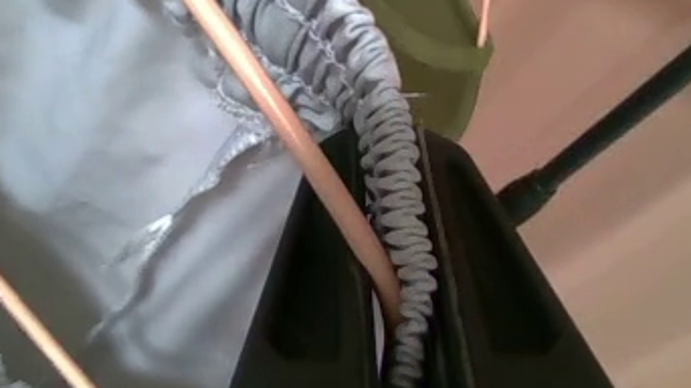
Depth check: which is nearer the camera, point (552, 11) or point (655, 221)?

point (552, 11)

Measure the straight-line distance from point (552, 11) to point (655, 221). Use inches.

12.7

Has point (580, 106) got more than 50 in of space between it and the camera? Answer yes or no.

no

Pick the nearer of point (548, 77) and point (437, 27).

point (437, 27)

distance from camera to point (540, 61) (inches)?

27.1

